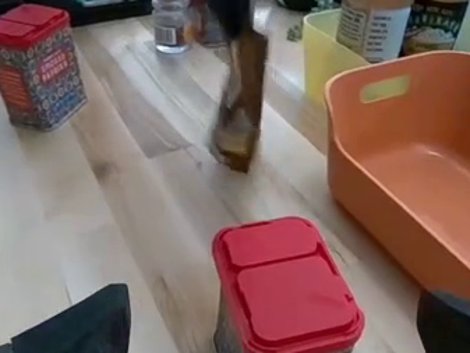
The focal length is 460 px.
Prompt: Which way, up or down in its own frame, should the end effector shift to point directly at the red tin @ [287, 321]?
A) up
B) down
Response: B

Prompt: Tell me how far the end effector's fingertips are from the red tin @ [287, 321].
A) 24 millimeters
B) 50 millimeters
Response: B

